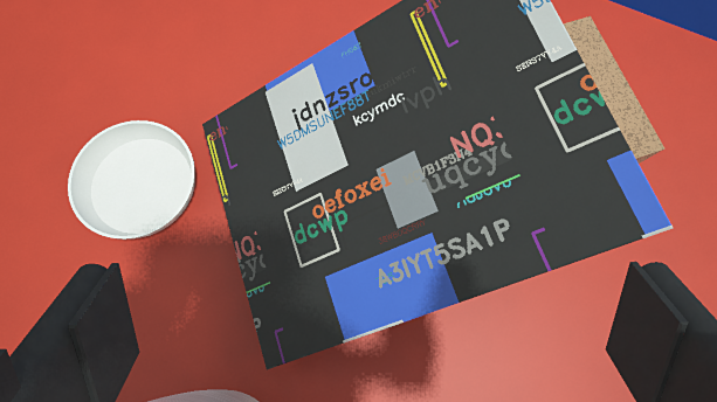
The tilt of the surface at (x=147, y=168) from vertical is 90°.
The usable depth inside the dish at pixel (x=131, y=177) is 12 mm.
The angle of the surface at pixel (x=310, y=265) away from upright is 59°.
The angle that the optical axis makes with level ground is 76°.
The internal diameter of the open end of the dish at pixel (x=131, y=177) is 54 mm.
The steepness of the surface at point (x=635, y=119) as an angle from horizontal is 0°.
